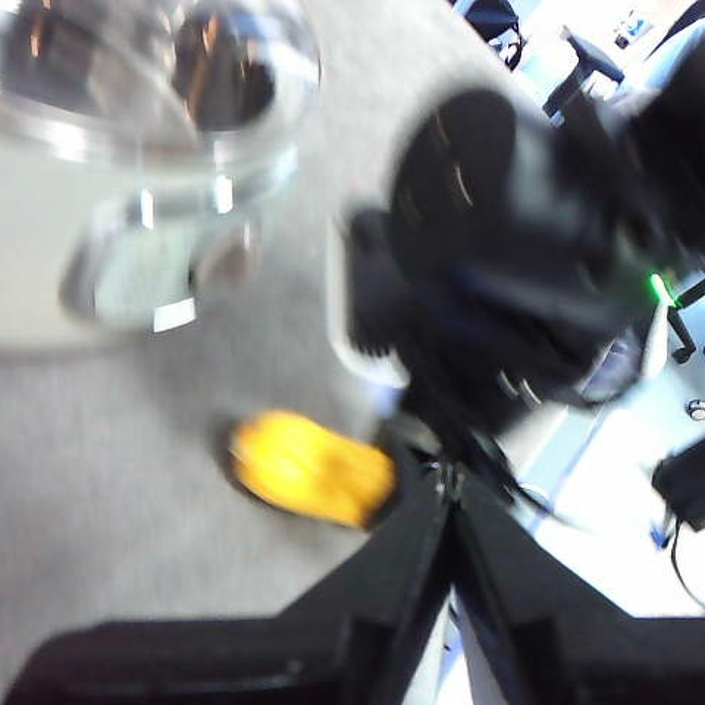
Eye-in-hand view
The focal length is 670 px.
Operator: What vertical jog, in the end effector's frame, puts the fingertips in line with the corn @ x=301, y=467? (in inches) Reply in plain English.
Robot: The gripper's vertical error to the corn @ x=301, y=467, expressed in its own frame, is 4 inches down.
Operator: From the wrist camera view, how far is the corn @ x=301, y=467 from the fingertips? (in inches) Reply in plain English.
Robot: The gap from the gripper tips to the corn @ x=301, y=467 is around 8 inches.
